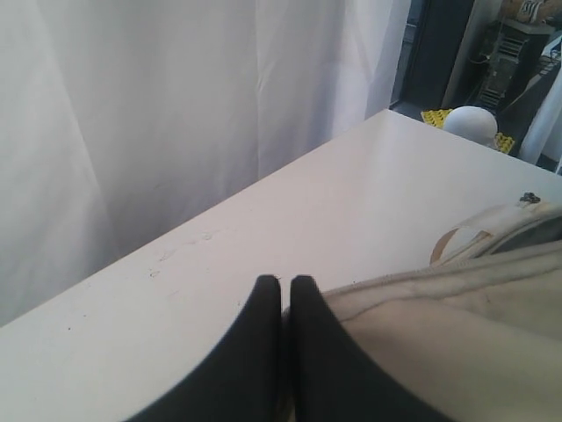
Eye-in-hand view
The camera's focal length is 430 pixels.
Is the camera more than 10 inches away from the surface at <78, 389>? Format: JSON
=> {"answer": true}
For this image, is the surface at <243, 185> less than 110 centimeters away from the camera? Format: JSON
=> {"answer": true}
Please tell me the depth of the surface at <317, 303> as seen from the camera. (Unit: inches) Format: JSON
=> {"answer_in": 3.9}
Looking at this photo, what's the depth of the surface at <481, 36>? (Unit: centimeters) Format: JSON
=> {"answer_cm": 265.5}
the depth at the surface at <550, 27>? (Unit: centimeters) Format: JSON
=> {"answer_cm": 268.8}
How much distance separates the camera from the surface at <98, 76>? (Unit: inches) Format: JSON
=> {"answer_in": 16.2}
